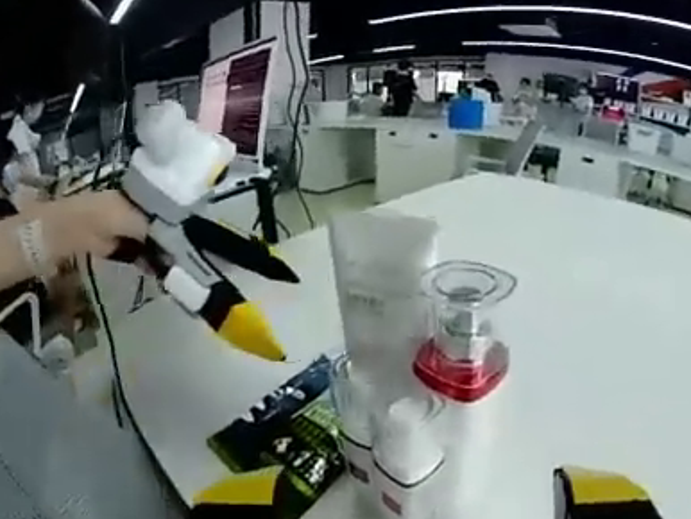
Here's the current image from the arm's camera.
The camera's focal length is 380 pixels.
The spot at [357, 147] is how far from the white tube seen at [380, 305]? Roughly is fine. 385cm
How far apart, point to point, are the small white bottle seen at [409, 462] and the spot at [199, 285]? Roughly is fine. 17cm
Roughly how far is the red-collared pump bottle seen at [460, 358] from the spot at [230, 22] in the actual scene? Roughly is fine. 482cm
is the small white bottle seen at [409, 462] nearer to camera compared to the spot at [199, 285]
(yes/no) yes
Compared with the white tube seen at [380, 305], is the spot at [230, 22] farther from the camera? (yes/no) yes
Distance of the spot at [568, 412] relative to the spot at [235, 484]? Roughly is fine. 28cm
